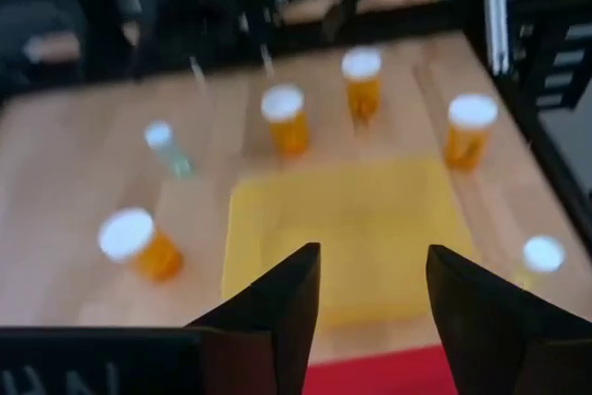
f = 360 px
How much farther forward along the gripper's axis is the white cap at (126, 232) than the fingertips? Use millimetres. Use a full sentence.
The fingertips would draw even with the white cap at (126, 232) after a forward move of 179 mm.

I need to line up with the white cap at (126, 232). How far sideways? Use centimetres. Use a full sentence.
The lateral move that lines the hand up with the white cap at (126, 232) is 19.7 cm left.

